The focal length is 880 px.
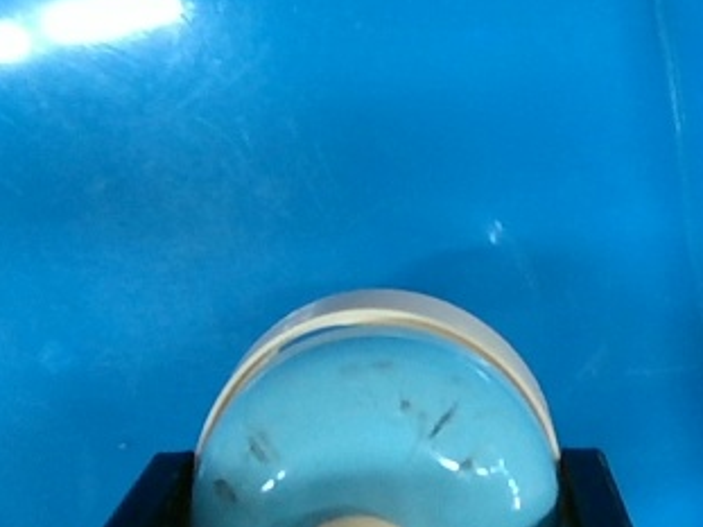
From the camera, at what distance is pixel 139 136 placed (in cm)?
18.7

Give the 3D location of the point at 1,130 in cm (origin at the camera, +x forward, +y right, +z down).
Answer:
(19.2, -7.5, -2.9)

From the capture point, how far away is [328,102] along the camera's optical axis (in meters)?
0.177

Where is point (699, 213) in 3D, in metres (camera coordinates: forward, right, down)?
(0.165, 0.068, -0.010)

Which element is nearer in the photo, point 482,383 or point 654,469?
point 482,383

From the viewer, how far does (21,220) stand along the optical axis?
198mm

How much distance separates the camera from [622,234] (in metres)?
0.172

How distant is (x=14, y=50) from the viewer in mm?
186

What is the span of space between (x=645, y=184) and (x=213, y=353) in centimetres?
9.9

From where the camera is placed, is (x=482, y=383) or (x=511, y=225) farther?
(x=511, y=225)

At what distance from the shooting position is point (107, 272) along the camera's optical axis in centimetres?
19.8

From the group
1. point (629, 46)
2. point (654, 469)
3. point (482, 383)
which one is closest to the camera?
point (482, 383)

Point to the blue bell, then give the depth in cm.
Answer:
(378, 507), 12.4 cm

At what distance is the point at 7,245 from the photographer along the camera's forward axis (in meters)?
0.200

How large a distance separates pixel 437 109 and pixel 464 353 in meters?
0.058

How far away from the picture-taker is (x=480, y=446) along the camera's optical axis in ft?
0.417

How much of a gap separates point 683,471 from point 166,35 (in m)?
0.141

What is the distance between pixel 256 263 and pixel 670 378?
9.0cm
